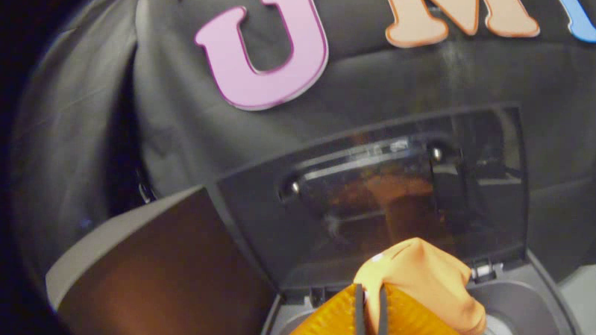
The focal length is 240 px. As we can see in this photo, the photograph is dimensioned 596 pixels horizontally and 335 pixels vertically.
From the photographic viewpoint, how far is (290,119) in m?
0.459

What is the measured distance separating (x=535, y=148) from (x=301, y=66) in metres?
0.478

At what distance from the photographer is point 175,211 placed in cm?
26.1

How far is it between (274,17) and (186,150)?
398mm

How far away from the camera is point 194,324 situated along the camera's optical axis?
205mm

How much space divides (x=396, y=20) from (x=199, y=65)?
0.430 metres

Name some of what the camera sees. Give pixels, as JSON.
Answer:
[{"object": "orange garment", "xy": [430, 287]}, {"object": "brown panel", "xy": [167, 297]}, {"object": "dark transparent lid", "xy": [383, 201]}]

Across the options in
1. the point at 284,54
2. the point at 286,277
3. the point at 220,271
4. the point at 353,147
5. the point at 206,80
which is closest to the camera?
the point at 353,147

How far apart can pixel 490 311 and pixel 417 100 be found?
0.387 m

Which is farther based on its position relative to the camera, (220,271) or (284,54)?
(284,54)

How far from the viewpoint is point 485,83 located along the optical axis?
0.999 feet

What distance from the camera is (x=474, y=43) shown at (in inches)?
11.29

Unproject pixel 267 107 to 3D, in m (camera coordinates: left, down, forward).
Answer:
(0.065, -0.133, 0.469)

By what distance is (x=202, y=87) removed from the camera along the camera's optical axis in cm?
51.1

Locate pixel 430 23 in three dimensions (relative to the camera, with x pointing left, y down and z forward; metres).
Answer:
(-0.194, -0.292, 0.301)

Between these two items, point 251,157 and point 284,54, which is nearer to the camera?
point 284,54

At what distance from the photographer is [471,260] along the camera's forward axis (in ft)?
0.665

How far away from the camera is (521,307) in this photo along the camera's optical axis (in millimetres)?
136
